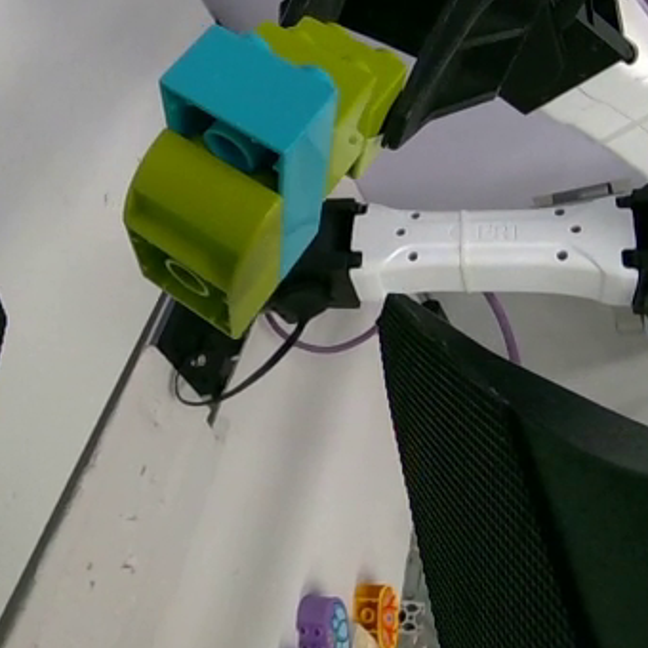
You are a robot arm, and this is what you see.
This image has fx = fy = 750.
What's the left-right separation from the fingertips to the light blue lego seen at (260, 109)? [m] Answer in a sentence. For the fingers to line up with the light blue lego seen at (260, 109), the hand should shift 0.014 meters right.
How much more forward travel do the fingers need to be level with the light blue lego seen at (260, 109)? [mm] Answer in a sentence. The remaining forward travel before the fingers are even with the light blue lego seen at (260, 109) is 27 millimeters.
